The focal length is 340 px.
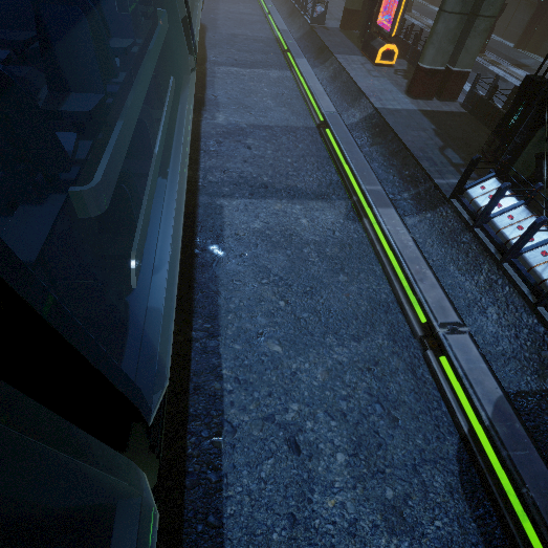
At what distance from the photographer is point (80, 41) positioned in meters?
2.97

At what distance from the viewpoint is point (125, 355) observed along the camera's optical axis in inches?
149

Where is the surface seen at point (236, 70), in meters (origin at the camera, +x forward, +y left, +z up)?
(17.51, 2.02, 10.81)

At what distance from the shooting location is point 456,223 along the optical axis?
350 inches

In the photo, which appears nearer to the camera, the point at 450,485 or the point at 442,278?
the point at 450,485

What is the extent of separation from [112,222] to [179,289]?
3.26 meters

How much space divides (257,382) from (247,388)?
0.20 meters

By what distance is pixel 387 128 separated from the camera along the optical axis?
1232cm

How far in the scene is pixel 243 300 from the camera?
7.54 meters

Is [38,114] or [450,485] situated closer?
[38,114]

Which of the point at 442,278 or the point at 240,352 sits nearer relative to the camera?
the point at 240,352

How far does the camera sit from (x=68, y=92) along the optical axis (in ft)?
10.4

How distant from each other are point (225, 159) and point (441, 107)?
942 cm

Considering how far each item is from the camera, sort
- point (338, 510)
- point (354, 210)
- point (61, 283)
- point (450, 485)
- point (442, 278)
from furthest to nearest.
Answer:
1. point (354, 210)
2. point (442, 278)
3. point (450, 485)
4. point (338, 510)
5. point (61, 283)

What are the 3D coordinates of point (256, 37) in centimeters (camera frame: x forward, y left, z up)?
(2233, 123, 1607)

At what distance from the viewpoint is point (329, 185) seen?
11041mm

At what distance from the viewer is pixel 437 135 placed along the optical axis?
1198cm

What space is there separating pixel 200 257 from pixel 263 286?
1.77 m

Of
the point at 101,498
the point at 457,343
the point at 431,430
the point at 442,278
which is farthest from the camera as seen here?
the point at 442,278

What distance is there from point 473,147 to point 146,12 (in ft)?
35.7

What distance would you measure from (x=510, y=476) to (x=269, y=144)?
37.5ft

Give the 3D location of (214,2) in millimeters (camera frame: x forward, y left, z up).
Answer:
(28435, 5210, 23574)

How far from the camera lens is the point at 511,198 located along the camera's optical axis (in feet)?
27.1
